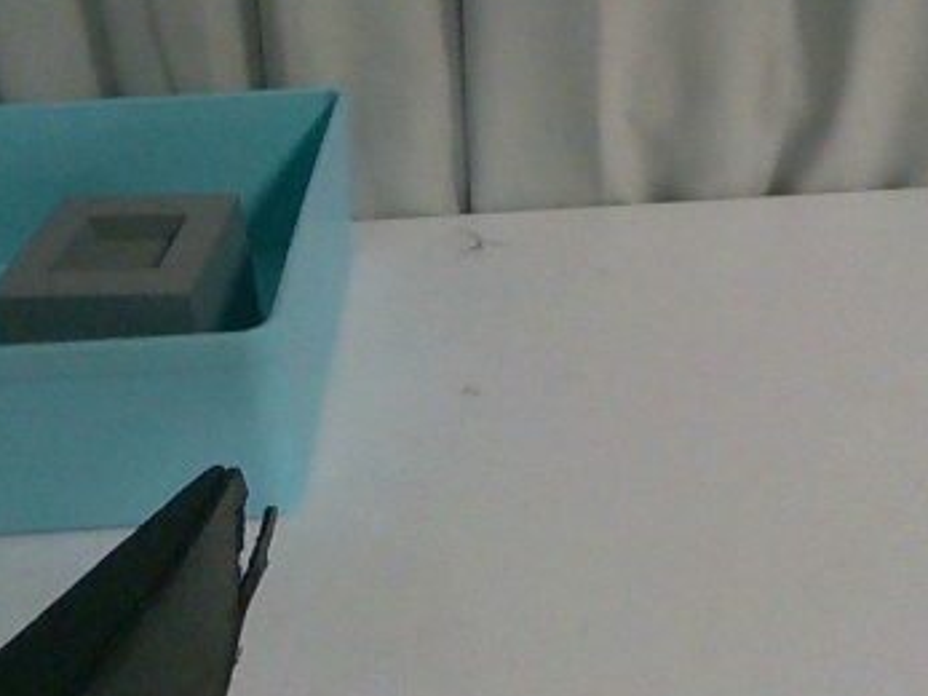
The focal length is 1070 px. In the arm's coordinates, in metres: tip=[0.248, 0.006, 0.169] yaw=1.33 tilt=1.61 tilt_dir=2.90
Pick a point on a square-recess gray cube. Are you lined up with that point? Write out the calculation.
Square-recess gray cube: at (113, 266)
Spot straight below the gripper: below the image
Offset right in the image ~ -0.215 m
Offset up in the image ~ 0.346 m
Image right, in the arm's axes = (cos(yaw), sin(yaw)) = (cos(1.33), sin(1.33)) = (0.238, 0.971)
Image up, in the arm's axes = (-sin(yaw), cos(yaw)) = (-0.971, 0.238)
Move = offset right * image right + offset up * image up = -0.215 * (0.238, 0.971) + 0.346 * (-0.971, 0.238) = (-0.387, -0.126) m
Goal = tip + move = (0.248, 0.006) + (-0.387, -0.126) = (-0.139, -0.120) m
Length of the move = sqrt((-0.387)**2 + (-0.126)**2) = 0.407 m
Lined up (within 0.02 m)? 0.407 >= 0.02, so no
